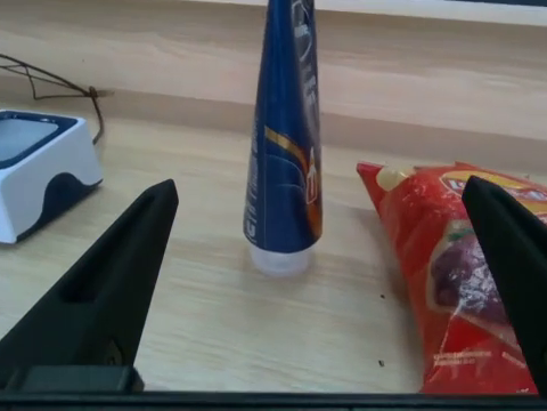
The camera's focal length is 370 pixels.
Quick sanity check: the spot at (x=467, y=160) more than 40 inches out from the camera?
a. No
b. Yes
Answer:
a.
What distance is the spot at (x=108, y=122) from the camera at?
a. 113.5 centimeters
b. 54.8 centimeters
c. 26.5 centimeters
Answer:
b.
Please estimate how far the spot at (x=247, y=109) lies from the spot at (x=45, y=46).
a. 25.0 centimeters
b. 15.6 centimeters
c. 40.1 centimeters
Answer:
c.
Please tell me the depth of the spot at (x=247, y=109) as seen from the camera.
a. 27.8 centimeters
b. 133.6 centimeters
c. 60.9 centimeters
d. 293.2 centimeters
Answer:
c.
